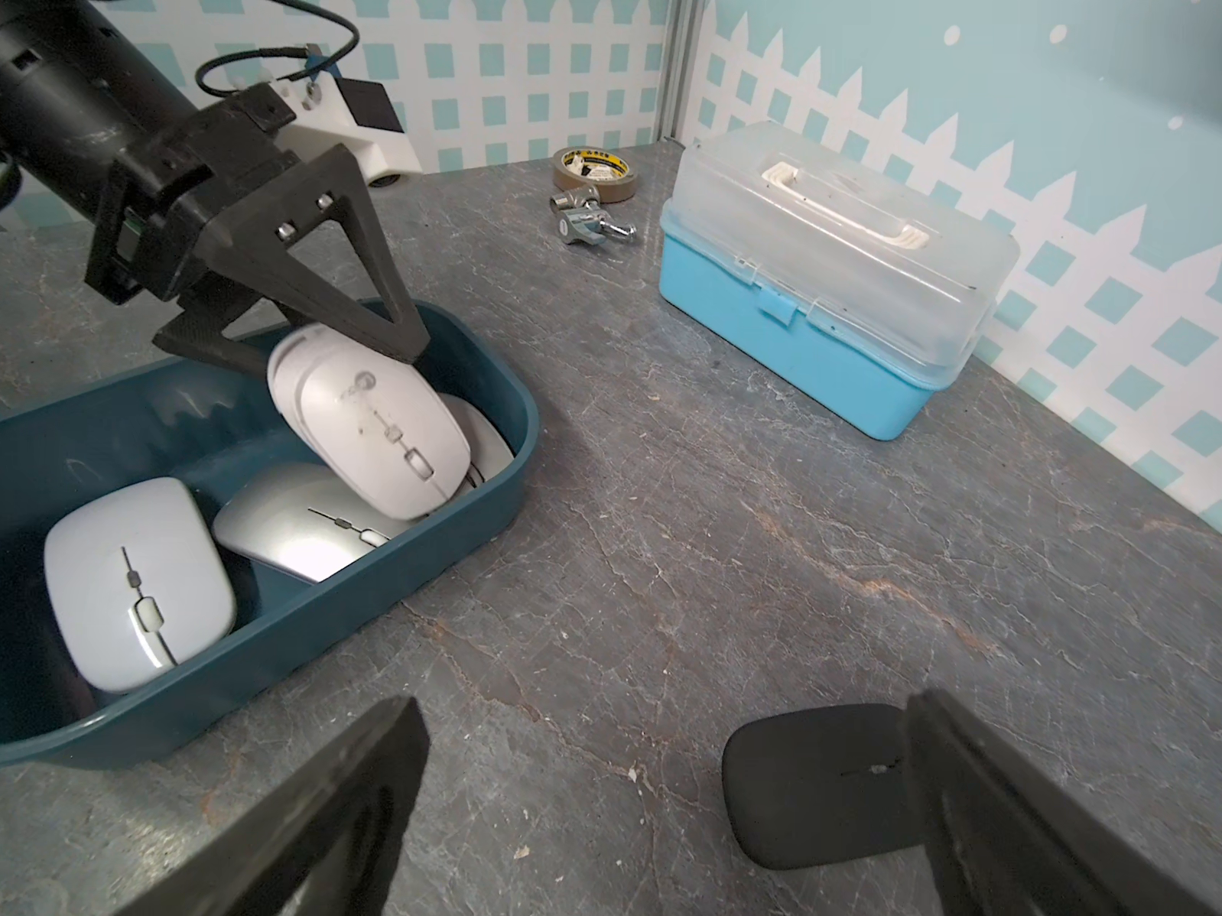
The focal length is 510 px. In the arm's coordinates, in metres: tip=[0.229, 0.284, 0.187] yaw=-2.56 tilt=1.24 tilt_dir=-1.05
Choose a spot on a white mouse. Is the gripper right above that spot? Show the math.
White mouse: at (368, 427)
Going straight down, the gripper lands at: (596, 874)
Gap right in the image ≈ -0.129 m
Gap up in the image ≈ 0.143 m
Image right, in the arm's axes = (cos(yaw), sin(yaw)) = (cos(-2.56), sin(-2.56)) = (-0.836, -0.549)
Image up, in the arm's axes = (-sin(yaw), cos(yaw)) = (0.549, -0.836)
Move = gap right × image right + gap up × image up = -0.129 × (-0.836, -0.549) + 0.143 × (0.549, -0.836) = (0.186, -0.049) m
Target = tip + move = (0.229, 0.284) + (0.186, -0.049) = (0.415, 0.235) m
Distance to move = √(0.186² + (-0.049)²) = 0.192 m
Lined up (within 0.02 m)? 0.192 ≥ 0.02, so no
